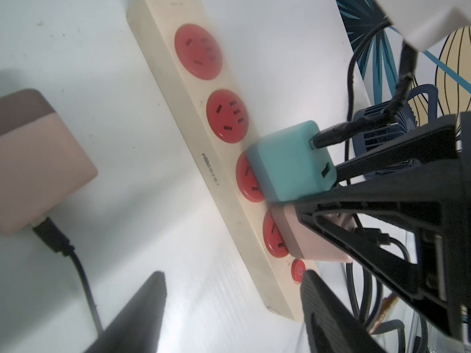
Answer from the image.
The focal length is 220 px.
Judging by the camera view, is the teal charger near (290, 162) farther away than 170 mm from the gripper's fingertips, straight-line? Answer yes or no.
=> no
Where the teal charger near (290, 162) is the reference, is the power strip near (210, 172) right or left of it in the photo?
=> left
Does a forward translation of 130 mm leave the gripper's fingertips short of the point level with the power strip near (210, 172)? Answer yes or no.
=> no
